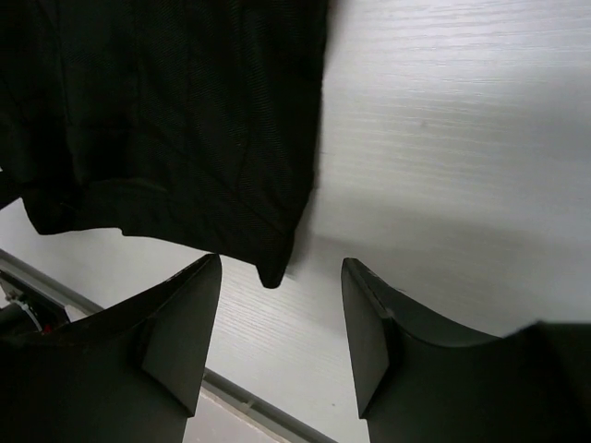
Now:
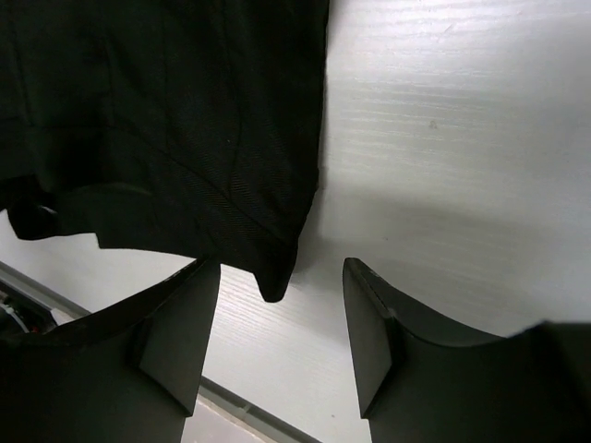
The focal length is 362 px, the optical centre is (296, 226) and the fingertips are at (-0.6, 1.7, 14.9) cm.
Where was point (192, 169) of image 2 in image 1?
[207, 169]
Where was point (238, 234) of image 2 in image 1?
[243, 228]
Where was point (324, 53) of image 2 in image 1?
[324, 66]
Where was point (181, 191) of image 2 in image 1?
[196, 189]
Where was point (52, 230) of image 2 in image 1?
[70, 224]
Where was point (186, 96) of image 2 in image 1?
[207, 104]
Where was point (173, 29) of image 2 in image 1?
[199, 47]
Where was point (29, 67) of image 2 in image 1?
[71, 76]
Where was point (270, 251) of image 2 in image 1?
[270, 243]
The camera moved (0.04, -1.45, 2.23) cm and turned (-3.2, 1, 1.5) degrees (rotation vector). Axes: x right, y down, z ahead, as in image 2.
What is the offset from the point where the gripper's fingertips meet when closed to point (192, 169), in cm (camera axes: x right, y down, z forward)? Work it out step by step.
Same point in image 1: (207, 169)
Lens distortion: small
Without the rotation = (207, 169) rotated by (3.2, -1, -1.5) degrees = (198, 150)
Disparity in y = 150 − 169 = -19 px
Pixels from centre = 150 − 226 = -76 px
Depth = (focal length × move down − pixels from centre × move ahead) / disparity = (362 × (-1.45) − (-76) × 2.23) / (-19) = (-524.9 − (-169.48)) / (-19) = -355.42 / (-19) = 18.7 cm
Right of the camera = (x − centre x) × depth / focal length = (192 − 296) × 18.7 / 362 = -5.4 cm
Down from the camera = (y − centre y) × depth / focal length = (169 − 226) × 18.7 / 362 = -2.9 cm
Offset = (right, down, depth) − fingertips = (-5.4, -2.9, 18.7) − (-0.6, 1.7, 14.9) = (-4.8, -4.6, 3.8) cm
Would closing now pinch that exact spot? no
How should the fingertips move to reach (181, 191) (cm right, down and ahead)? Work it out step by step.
Same point in image 1: (196, 189)
Lens distortion: small
Without the rotation = (196, 189) rotated by (3.2, -1, -1.5) degrees = (187, 171)
Disparity in y = 171 − 191 = -20 px
Pixels from centre = 171 − 226 = -55 px
Depth = (focal length × move down − pixels from centre × move ahead) / disparity = (362 × (-1.45) − (-55) × 2.23) / (-20) = (-524.9 − (-122.65)) / (-20) = -402.25 / (-20) = 20.1 cm
Right of the camera = (x − centre x) × depth / focal length = (181 − 296) × 20.1 / 362 = -6.4 cm
Down from the camera = (y − centre y) × depth / focal length = (191 − 226) × 20.1 / 362 = -1.9 cm
Offset = (right, down, depth) − fingertips = (-6.4, -1.9, 20.1) − (-0.6, 1.7, 14.9) = (-5.8, -3.6, 5.2) cm
Would closing now pinch that exact spot? no
